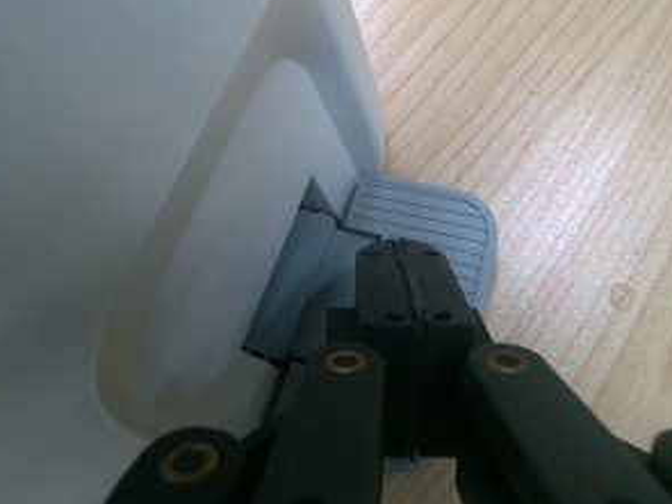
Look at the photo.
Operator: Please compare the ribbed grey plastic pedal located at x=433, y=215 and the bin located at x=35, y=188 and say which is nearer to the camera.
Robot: the bin
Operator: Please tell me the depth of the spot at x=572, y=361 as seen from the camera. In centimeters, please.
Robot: 10.8 cm
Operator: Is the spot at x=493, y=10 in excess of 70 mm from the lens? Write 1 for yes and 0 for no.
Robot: 1
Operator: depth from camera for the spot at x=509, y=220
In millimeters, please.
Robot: 125 mm
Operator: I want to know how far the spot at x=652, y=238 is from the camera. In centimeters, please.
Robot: 11.3 cm
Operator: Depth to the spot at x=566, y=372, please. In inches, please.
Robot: 4.2 in
